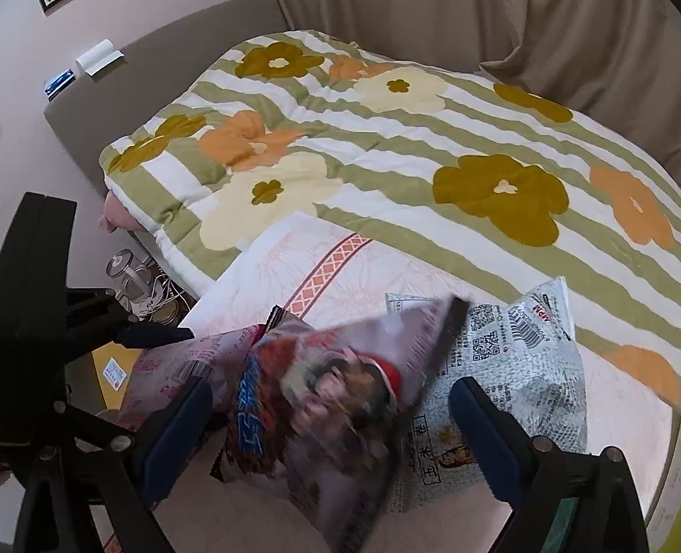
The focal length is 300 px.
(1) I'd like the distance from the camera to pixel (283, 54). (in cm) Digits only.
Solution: 85.7
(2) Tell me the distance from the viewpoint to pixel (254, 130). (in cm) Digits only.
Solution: 67.1
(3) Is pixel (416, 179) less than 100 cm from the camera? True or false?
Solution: true
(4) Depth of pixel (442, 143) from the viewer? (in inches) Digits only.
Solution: 22.1
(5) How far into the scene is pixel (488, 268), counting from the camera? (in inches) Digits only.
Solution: 15.4
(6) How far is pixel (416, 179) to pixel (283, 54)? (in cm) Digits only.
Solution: 81.5
